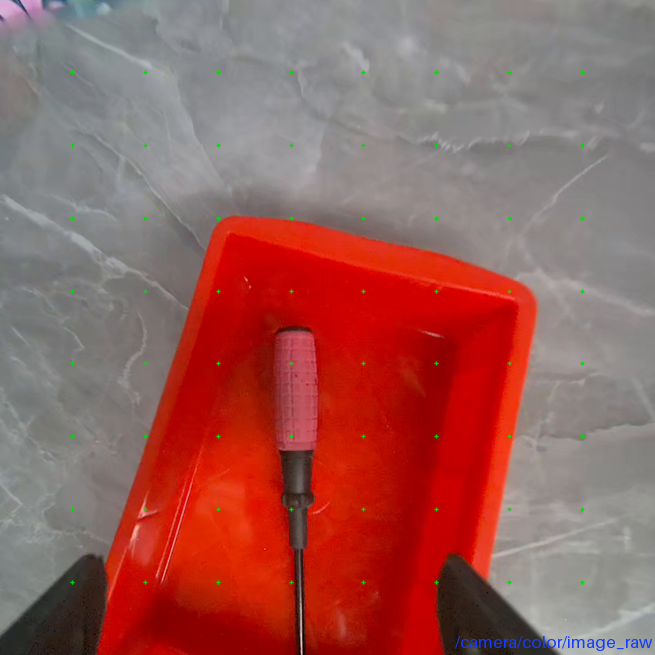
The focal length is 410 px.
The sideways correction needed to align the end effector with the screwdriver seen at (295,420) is 0.007 m to the right.
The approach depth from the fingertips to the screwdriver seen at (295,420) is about 0.093 m.
